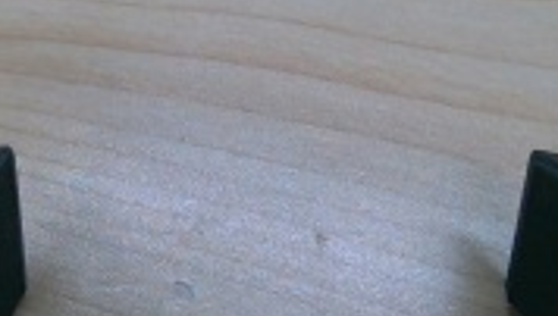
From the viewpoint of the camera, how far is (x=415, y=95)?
121 millimetres

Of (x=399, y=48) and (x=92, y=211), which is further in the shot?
(x=399, y=48)

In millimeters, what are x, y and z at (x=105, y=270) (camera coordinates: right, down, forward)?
(-26, 17, 101)

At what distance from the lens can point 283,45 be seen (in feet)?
0.407

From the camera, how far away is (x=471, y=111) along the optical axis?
0.121m

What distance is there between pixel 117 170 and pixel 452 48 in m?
0.064

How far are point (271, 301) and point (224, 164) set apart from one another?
0.024 m

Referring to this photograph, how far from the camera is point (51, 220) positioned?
0.104m

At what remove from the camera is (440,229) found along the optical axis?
0.358 feet

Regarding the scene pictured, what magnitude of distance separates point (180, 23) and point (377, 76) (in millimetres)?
37

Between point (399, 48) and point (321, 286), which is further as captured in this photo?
point (399, 48)

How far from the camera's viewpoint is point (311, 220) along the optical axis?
0.354 ft

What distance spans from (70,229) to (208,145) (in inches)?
1.03

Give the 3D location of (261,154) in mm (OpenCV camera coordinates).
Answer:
(-3, 0, 113)

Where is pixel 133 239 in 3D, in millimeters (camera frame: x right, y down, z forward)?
(-23, 13, 104)

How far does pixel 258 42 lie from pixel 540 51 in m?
0.051

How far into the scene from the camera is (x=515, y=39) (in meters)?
0.129

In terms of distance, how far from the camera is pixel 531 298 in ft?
0.316

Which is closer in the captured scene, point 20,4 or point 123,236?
point 123,236

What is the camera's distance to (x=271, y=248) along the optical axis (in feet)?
0.344

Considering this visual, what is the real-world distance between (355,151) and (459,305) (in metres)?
0.029
